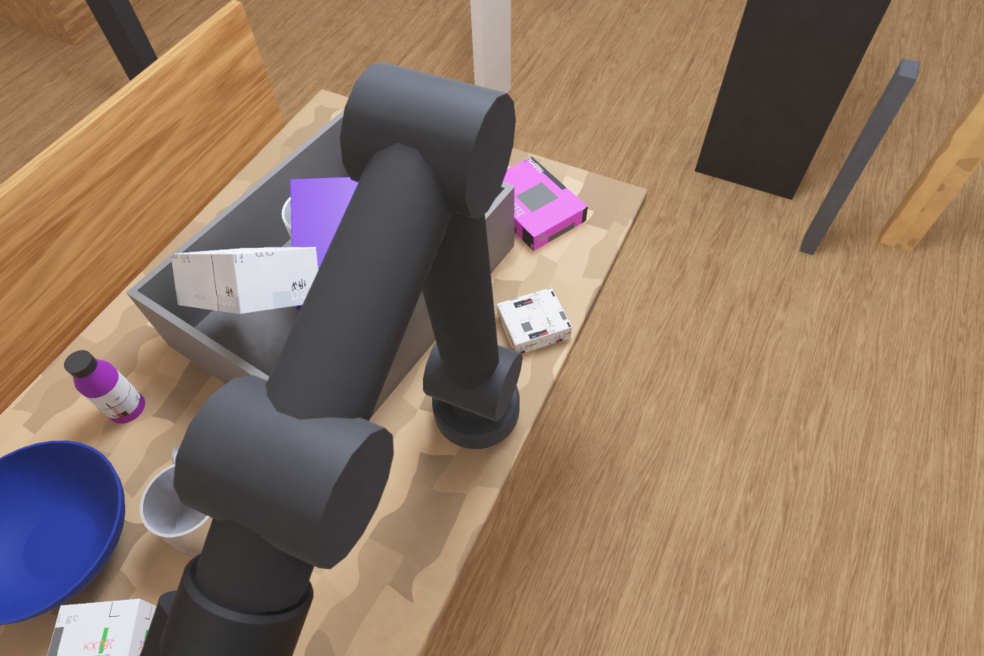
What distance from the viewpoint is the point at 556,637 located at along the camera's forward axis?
52.27 inches

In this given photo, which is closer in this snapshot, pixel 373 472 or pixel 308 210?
pixel 373 472

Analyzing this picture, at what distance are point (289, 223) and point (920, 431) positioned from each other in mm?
1512

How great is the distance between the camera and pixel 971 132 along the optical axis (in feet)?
5.058

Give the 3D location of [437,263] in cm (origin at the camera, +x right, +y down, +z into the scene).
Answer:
(-4.2, -5.0, 50.5)

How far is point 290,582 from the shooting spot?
359mm

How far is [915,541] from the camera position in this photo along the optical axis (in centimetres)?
141.7

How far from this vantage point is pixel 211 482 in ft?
1.113

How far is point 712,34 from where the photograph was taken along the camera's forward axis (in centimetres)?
247.7

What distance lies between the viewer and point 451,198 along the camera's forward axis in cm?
40.9

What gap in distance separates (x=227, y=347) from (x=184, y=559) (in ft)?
0.909

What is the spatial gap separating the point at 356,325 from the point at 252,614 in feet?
0.537

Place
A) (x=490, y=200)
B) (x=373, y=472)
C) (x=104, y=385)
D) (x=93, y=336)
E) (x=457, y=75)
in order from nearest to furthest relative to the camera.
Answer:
(x=373, y=472) < (x=490, y=200) < (x=104, y=385) < (x=93, y=336) < (x=457, y=75)

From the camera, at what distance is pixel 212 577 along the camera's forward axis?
351mm

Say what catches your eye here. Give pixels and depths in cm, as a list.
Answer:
- bottle [104, 387]: 76.1 cm
- bowl [54, 525]: 74.9 cm

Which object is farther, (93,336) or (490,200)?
(93,336)

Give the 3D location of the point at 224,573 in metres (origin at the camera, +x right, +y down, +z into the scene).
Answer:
(-0.143, 0.131, 0.349)

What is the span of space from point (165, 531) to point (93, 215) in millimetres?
561
